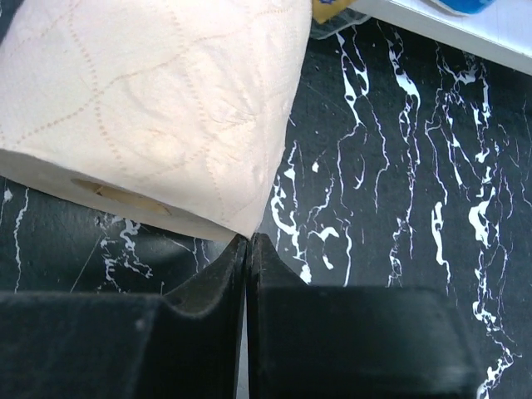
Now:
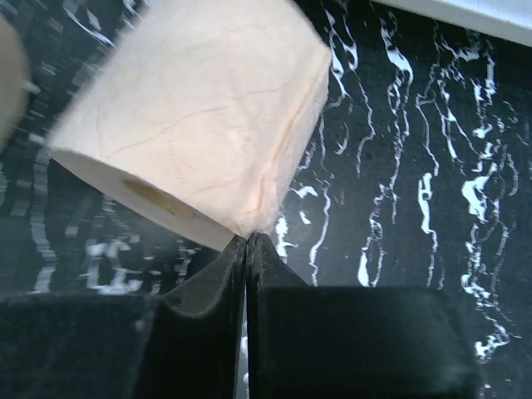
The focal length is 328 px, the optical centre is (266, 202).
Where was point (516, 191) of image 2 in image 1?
[512, 213]
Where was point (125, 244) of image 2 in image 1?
hidden
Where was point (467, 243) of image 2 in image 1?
[476, 270]
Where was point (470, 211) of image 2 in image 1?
[477, 237]
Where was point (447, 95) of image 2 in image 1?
[451, 120]
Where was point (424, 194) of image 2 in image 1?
[436, 225]
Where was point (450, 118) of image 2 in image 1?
[454, 144]
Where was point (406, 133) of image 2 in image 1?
[418, 161]
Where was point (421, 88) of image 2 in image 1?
[428, 113]
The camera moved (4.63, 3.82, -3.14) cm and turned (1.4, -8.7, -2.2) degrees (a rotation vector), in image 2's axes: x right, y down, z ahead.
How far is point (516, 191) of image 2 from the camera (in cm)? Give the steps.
In image 1: (512, 213)
Lens distortion: small
Corrected for the turn = (512, 213) rotated by (-1.4, 8.7, 2.2) degrees = (600, 235)
Parallax in x = 600 - 516 = 84 px
Pixels from centre = 600 - 266 = 334 px
Depth = (focal length · move right - pixels from centre · move ahead) / parallax = (328 · 4.63 - 334 · (-3.14)) / 84 = (1518.64 - (-1048.76)) / 84 = 2567.4 / 84 = 30.6 cm
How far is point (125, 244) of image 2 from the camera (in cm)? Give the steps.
In image 1: hidden, so can't triangulate
Depth ≈ 21.9 cm
